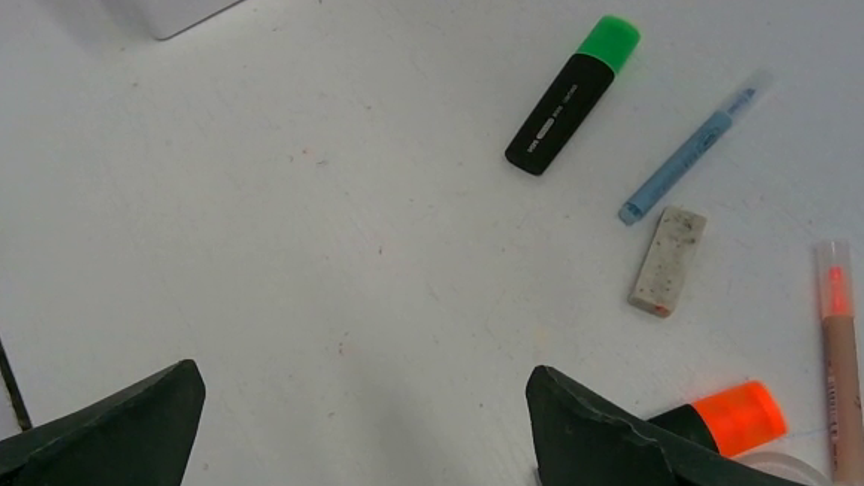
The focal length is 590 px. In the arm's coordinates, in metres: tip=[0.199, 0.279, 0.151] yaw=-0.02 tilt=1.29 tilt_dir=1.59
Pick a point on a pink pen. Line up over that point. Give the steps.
Pink pen: at (839, 358)
Spot straight below the gripper: (405, 461)
Error right in the image: about 0.196 m
Error up in the image: about 0.043 m
Image right, in the arm's axes = (cos(yaw), sin(yaw)) = (cos(-0.02), sin(-0.02)) = (1.000, -0.020)
Image up, in the arm's axes = (-sin(yaw), cos(yaw)) = (0.020, 1.000)
Move = error right * image right + error up * image up = 0.196 * (1.000, -0.020) + 0.043 * (0.020, 1.000) = (0.197, 0.039) m
Goal = tip + move = (0.199, 0.279) + (0.197, 0.039) = (0.396, 0.318) m
Distance to move = sqrt(0.197^2 + 0.039^2) = 0.201 m
Lined up already (within 0.02 m)? 0.201 >= 0.02, so no
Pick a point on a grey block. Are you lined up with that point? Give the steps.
Grey block: at (666, 258)
Spot straight below the gripper: (405, 461)
Error right in the image: about 0.128 m
Error up in the image: about 0.094 m
Image right, in the arm's axes = (cos(yaw), sin(yaw)) = (cos(-0.02), sin(-0.02)) = (1.000, -0.020)
Image up, in the arm's axes = (-sin(yaw), cos(yaw)) = (0.020, 1.000)
Move = error right * image right + error up * image up = 0.128 * (1.000, -0.020) + 0.094 * (0.020, 1.000) = (0.130, 0.091) m
Goal = tip + move = (0.199, 0.279) + (0.130, 0.091) = (0.329, 0.370) m
Distance to move = sqrt(0.130^2 + 0.091^2) = 0.159 m
Lined up (within 0.02 m)? 0.159 >= 0.02, so no
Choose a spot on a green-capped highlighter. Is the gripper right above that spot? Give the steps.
Green-capped highlighter: at (572, 94)
Spot straight below the gripper: (405, 461)
Error right in the image: about 0.093 m
Error up in the image: about 0.192 m
Image right, in the arm's axes = (cos(yaw), sin(yaw)) = (cos(-0.02), sin(-0.02)) = (1.000, -0.020)
Image up, in the arm's axes = (-sin(yaw), cos(yaw)) = (0.020, 1.000)
Move = error right * image right + error up * image up = 0.093 * (1.000, -0.020) + 0.192 * (0.020, 1.000) = (0.097, 0.190) m
Goal = tip + move = (0.199, 0.279) + (0.097, 0.190) = (0.296, 0.469) m
Distance to move = sqrt(0.097^2 + 0.190^2) = 0.213 m
Lined up (within 0.02 m)? 0.213 >= 0.02, so no
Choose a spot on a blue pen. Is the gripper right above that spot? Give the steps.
Blue pen: at (687, 158)
Spot straight below the gripper: (405, 461)
Error right in the image: about 0.148 m
Error up in the image: about 0.150 m
Image right, in the arm's axes = (cos(yaw), sin(yaw)) = (cos(-0.02), sin(-0.02)) = (1.000, -0.020)
Image up, in the arm's axes = (-sin(yaw), cos(yaw)) = (0.020, 1.000)
Move = error right * image right + error up * image up = 0.148 * (1.000, -0.020) + 0.150 * (0.020, 1.000) = (0.151, 0.147) m
Goal = tip + move = (0.199, 0.279) + (0.151, 0.147) = (0.350, 0.426) m
Distance to move = sqrt(0.151^2 + 0.147^2) = 0.211 m
Lined up (within 0.02 m)? 0.211 >= 0.02, so no
